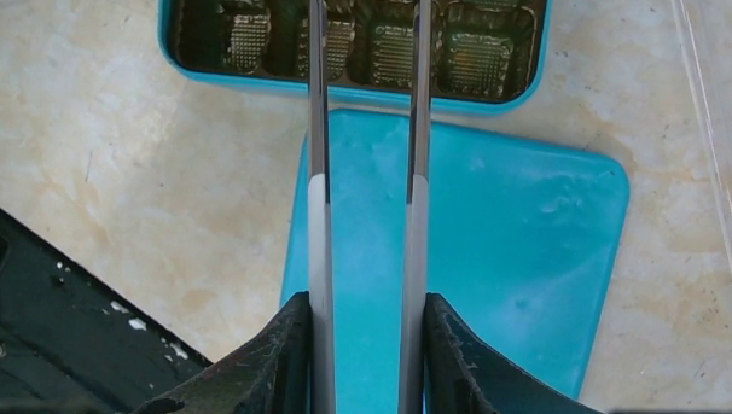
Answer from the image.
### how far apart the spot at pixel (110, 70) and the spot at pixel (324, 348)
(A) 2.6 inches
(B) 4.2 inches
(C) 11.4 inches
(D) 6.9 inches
C

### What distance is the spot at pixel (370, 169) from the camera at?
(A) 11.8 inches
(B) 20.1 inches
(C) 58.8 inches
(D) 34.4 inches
A

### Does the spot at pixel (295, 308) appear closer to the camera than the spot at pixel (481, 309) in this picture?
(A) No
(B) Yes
B

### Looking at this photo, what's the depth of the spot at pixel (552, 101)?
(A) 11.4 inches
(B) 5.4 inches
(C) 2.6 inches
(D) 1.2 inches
A

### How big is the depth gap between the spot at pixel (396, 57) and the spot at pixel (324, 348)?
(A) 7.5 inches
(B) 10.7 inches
A

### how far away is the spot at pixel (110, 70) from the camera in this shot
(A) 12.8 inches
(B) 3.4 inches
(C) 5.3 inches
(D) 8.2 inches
A

